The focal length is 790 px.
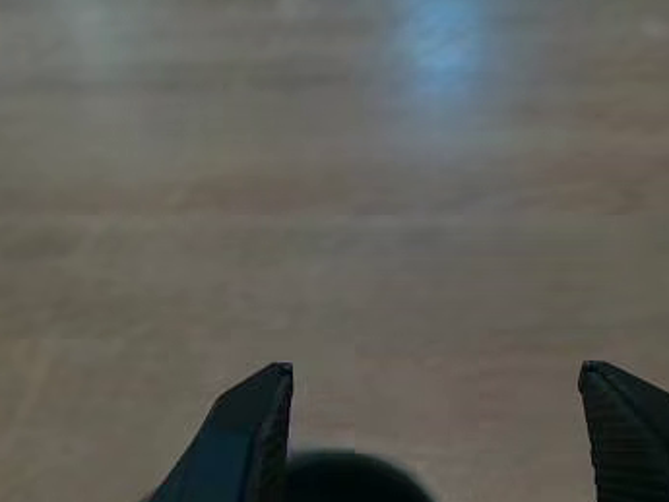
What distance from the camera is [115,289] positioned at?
297mm

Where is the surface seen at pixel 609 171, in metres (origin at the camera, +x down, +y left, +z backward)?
(-0.032, -0.112, -0.320)

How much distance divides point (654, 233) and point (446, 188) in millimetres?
82

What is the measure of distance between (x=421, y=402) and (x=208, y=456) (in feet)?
0.569

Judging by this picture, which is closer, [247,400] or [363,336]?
[247,400]

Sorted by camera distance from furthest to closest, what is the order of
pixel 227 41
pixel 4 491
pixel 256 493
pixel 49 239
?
pixel 227 41
pixel 49 239
pixel 4 491
pixel 256 493

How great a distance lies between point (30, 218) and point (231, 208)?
8.6 cm

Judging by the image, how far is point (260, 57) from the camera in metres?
0.415

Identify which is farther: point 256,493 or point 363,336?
point 363,336

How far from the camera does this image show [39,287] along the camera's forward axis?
0.301m

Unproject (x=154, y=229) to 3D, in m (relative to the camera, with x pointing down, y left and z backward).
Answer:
(-0.008, 0.072, -0.320)

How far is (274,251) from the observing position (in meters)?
0.304

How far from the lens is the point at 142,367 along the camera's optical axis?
269 millimetres

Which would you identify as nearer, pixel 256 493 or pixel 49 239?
pixel 256 493

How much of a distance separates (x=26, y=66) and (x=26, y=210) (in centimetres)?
12.9

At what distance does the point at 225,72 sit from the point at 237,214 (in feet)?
0.380

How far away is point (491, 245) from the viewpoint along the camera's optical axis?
0.964ft

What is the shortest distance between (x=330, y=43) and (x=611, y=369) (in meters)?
0.341

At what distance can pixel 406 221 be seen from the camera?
0.308 m

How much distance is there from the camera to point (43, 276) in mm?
306

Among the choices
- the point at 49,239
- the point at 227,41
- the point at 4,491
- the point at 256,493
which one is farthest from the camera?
the point at 227,41

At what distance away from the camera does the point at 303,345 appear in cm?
26.8

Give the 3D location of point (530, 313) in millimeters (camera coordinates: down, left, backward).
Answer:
(22, -67, -269)
